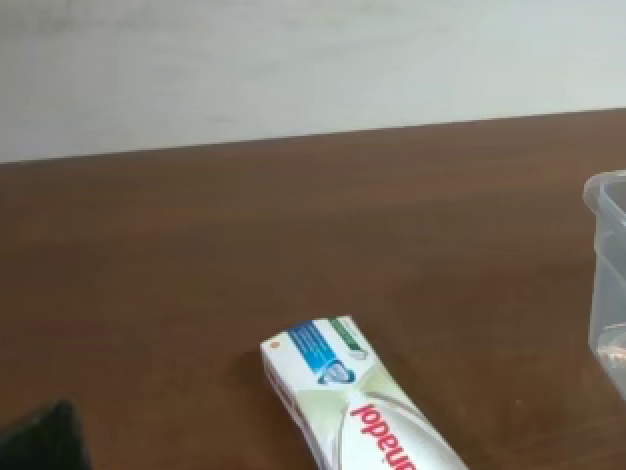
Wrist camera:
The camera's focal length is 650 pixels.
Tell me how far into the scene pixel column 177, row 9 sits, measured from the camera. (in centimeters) 55.8 centimeters
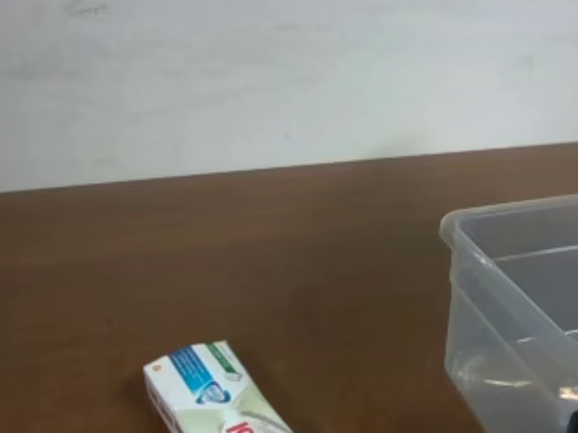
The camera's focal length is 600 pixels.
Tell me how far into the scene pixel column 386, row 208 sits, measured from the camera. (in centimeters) 55.7 centimeters
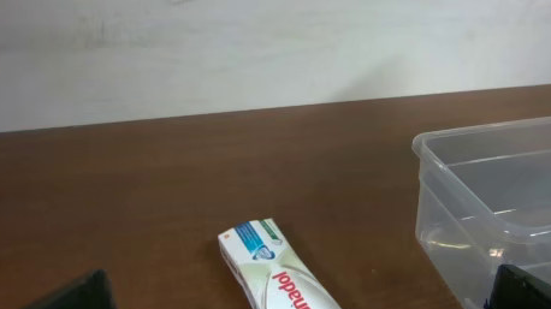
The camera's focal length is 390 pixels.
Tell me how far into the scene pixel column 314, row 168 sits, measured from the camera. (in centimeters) 46.8 centimeters
